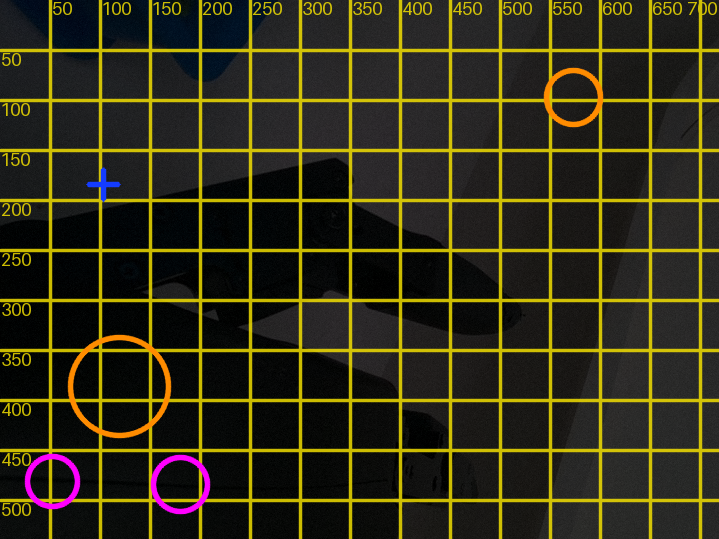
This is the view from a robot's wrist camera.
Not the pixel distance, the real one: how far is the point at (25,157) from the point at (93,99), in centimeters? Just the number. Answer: 3.7
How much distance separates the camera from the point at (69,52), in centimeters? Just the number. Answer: 17.5
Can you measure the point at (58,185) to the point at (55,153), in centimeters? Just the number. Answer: 1.4
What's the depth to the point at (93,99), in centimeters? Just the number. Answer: 18.8
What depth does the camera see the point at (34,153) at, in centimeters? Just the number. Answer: 17.8
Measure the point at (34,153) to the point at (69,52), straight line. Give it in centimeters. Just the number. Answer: 4.3
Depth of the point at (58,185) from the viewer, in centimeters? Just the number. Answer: 18.7
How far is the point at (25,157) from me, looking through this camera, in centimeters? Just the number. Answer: 17.6
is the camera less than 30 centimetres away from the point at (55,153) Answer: Yes
